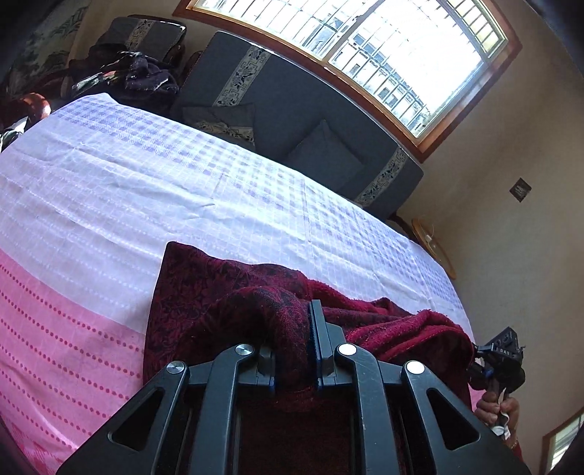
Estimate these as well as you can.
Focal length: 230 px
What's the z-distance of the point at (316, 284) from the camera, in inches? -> 10.4 inches.
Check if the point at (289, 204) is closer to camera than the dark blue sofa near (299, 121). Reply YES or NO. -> YES.
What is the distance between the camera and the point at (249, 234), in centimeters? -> 28.1 centimeters.
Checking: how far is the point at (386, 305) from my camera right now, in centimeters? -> 33.4 centimeters.
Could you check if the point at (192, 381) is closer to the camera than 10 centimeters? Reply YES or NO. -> YES.
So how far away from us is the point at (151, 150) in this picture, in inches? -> 10.5 inches.
